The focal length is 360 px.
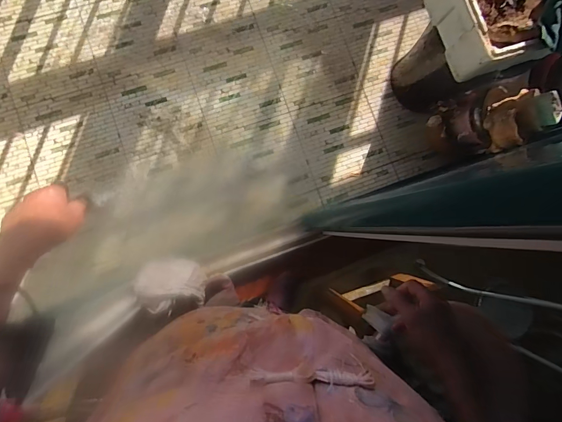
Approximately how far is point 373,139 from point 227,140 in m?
0.546

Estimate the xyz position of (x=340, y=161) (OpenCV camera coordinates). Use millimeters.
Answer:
(217, -185, 1331)

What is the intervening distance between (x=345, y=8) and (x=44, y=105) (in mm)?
1160

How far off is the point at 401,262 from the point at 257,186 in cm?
58.6

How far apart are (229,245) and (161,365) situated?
0.984 m

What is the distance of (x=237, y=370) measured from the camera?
27.4 cm

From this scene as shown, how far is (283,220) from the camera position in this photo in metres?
1.322

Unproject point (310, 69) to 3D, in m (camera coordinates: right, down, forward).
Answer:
(0.108, -0.537, 1.339)

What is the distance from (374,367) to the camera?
0.928 ft

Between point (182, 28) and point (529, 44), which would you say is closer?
point (529, 44)

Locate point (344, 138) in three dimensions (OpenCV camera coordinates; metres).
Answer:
(0.233, -0.274, 1.348)

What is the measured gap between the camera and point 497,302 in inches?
46.03

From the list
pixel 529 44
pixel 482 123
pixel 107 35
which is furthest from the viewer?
pixel 107 35

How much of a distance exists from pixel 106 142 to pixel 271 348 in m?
1.191

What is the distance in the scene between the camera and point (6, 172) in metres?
1.199

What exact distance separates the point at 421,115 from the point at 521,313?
71.8 centimetres

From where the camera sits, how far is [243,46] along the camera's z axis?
1319 mm

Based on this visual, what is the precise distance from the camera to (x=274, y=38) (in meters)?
1.335

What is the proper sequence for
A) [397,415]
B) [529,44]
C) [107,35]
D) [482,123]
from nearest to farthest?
1. [397,415]
2. [529,44]
3. [482,123]
4. [107,35]

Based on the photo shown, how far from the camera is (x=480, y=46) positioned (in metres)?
0.840

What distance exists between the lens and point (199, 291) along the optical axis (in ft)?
3.720

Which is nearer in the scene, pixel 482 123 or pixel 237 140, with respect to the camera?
pixel 482 123
